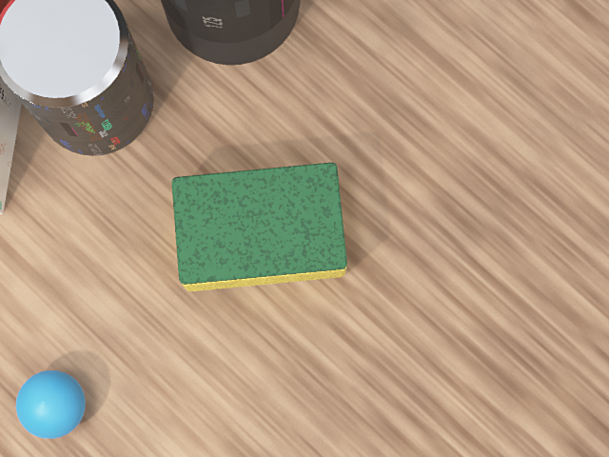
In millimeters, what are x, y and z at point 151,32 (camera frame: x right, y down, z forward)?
(-99, -126, 712)

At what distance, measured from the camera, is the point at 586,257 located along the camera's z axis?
2.241 ft

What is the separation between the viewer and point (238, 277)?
0.644 metres

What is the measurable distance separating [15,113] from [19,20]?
0.106m

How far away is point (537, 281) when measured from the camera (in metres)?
0.680

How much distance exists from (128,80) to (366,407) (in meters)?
0.239

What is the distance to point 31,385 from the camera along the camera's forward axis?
634mm

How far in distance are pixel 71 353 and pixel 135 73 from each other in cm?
17.6

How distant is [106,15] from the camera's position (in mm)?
597

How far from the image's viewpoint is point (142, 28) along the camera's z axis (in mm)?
712

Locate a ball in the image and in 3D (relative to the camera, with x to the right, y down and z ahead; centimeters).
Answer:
(50, 404), at (-14.4, 10.0, 62.8)

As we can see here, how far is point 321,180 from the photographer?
2.146ft

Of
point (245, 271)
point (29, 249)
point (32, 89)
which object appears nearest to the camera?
point (32, 89)

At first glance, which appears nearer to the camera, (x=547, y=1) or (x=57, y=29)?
(x=57, y=29)

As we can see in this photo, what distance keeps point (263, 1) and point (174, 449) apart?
26.9cm

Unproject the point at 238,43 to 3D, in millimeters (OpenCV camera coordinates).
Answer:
(-40, -112, 670)

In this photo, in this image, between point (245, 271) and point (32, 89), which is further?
point (245, 271)

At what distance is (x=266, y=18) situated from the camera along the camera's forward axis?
0.650 meters
